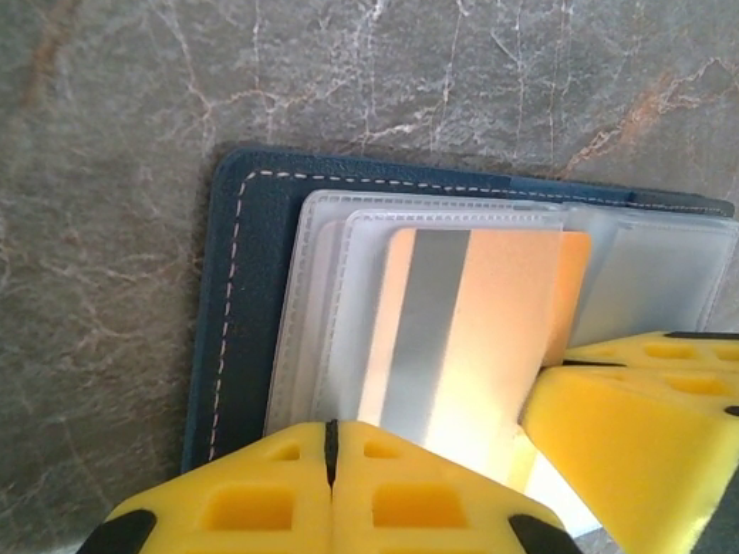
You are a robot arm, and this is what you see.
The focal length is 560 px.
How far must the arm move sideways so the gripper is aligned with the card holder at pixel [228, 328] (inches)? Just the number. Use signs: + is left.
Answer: 0.6
